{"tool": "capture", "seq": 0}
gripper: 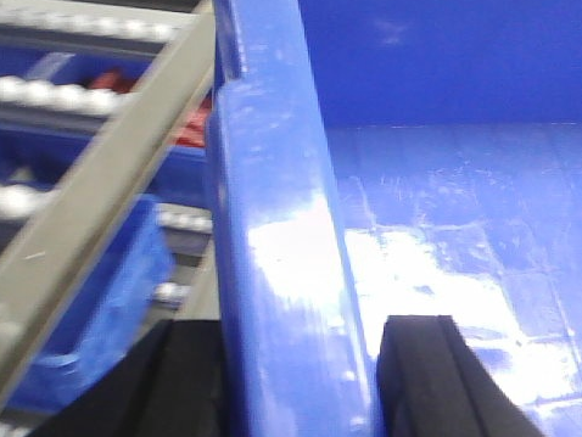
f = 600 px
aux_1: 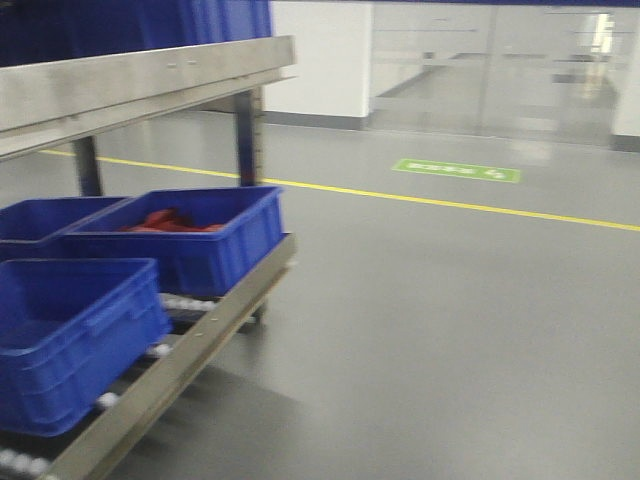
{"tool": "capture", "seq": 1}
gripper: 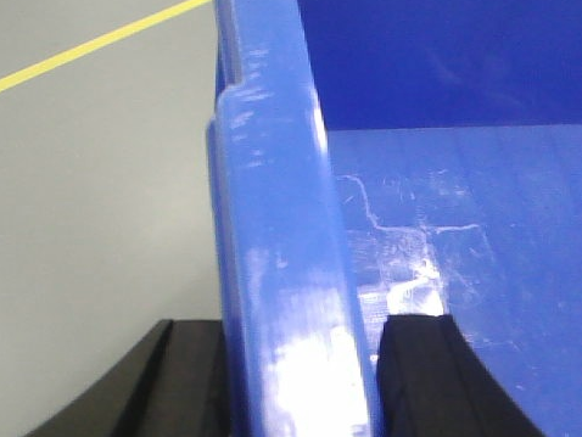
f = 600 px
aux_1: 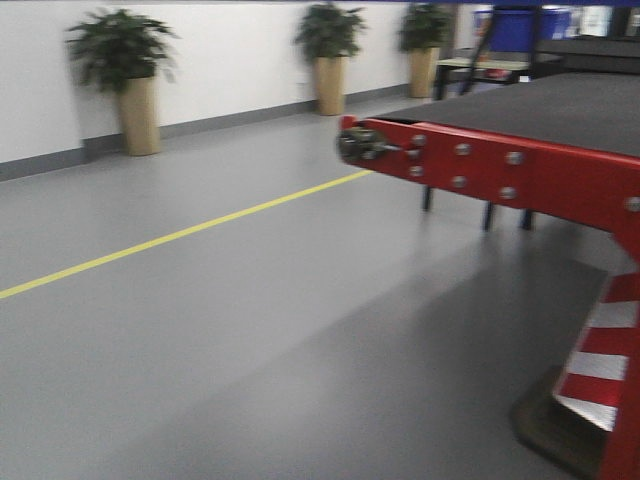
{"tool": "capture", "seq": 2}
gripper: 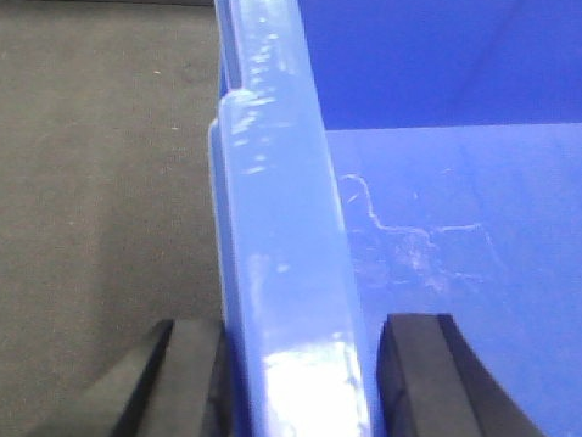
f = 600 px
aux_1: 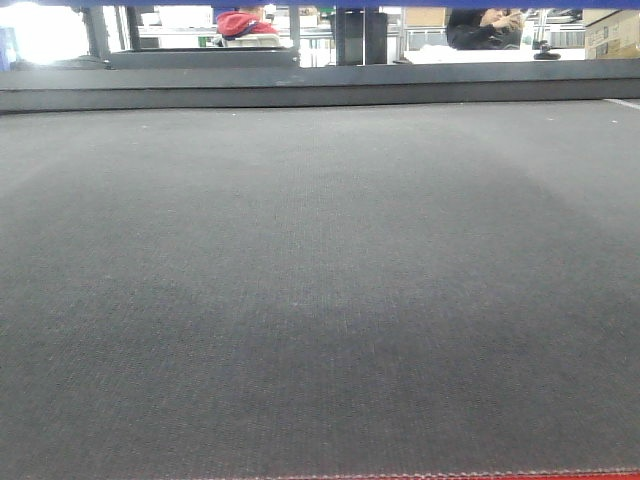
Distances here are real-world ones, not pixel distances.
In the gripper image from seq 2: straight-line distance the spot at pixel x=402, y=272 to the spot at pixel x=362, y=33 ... 0.118 m
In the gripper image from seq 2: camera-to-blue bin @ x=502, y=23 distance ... 0.280 m
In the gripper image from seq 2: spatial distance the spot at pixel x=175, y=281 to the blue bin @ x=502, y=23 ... 0.409 m
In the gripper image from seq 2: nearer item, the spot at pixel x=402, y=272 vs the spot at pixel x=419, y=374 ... The spot at pixel x=419, y=374
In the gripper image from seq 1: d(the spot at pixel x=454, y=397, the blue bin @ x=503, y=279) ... 0.241 m
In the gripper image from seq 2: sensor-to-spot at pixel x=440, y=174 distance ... 0.334 m
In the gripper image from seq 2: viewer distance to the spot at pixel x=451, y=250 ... 0.314 m
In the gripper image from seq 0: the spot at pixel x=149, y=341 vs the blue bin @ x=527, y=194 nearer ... The spot at pixel x=149, y=341
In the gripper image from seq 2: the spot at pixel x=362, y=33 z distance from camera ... 0.272 m
